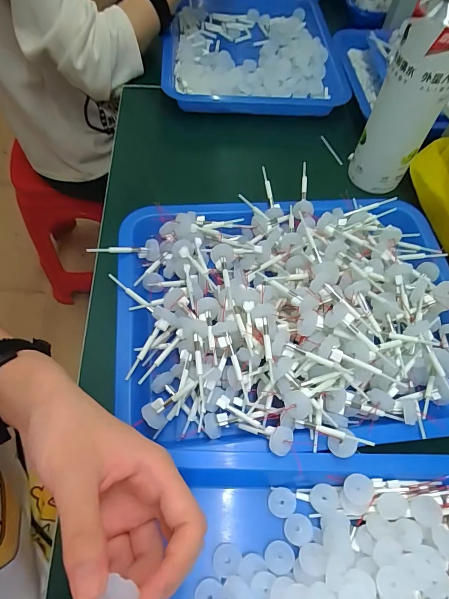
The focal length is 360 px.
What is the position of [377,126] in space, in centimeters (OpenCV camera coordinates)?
(17.2, -18.9, 42.3)

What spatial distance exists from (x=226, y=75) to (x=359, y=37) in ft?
0.848

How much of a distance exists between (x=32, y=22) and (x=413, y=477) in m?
0.660

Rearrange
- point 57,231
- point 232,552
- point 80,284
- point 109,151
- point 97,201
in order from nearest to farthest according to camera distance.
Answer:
point 232,552, point 109,151, point 97,201, point 80,284, point 57,231

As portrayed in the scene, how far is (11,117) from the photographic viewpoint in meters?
0.740

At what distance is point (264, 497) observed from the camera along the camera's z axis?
264 mm

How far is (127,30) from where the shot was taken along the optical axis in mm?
541

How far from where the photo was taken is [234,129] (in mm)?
534

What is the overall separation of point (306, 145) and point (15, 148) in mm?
655

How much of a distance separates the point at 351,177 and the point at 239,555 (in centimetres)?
44.6

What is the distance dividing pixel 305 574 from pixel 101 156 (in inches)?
30.23

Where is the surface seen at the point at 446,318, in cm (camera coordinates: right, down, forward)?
(20.8, 2.1, 33.0)

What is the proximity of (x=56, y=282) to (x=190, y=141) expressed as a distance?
2.778ft

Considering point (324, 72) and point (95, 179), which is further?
point (95, 179)

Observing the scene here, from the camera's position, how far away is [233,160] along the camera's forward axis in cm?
52.0

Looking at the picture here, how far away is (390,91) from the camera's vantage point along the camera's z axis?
393mm

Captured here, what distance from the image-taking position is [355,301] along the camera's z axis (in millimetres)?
303

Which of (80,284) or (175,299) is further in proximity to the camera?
(80,284)

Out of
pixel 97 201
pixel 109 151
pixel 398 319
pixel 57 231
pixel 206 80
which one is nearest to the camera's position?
pixel 398 319

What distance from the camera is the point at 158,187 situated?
0.578 meters

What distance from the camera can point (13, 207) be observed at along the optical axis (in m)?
1.365

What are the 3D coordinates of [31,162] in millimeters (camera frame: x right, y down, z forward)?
(-407, -280, 806)

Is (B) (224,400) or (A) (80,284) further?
(A) (80,284)
